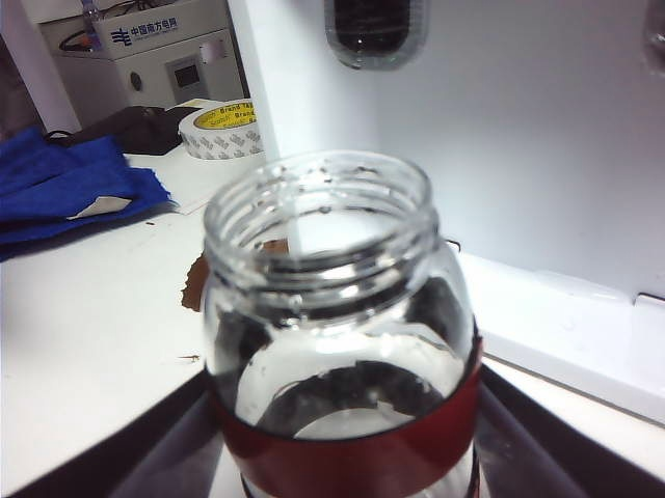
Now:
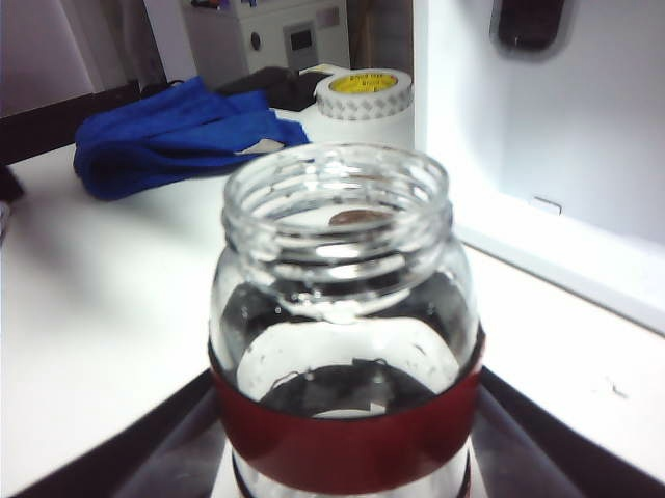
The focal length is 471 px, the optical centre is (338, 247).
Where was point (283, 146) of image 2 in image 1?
[132, 201]
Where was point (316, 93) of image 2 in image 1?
[180, 132]
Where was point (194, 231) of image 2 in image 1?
[6, 334]
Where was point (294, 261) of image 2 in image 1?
moved
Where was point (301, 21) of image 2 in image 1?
[185, 56]
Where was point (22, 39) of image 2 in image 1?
out of view
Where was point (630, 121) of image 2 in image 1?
[522, 133]
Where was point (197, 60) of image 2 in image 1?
[76, 107]
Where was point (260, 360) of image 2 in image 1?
moved
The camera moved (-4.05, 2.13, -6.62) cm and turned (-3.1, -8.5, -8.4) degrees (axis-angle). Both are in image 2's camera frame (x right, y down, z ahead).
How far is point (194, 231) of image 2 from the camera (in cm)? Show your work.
In image 1: (6, 334)
Lens distortion: small
Corrected for the turn = (6, 334) rotated by (3.1, 8.5, 8.4) degrees = (96, 262)
Disparity in x = 96 - 194 = -98 px
Pixels from centre = 96 - 338 = -242 px
Depth = (focal length · move right - pixels from centre · move ahead) / disparity = (471 · (-4.05) - (-242) · (-6.62)) / (-98) = (-1907.55 - 1602.04) / (-98) = -3509.59 / (-98) = 35.8 cm
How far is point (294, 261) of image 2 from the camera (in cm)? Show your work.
In image 1: it moved, so can't triangulate
Depth ≈ 8.2 cm
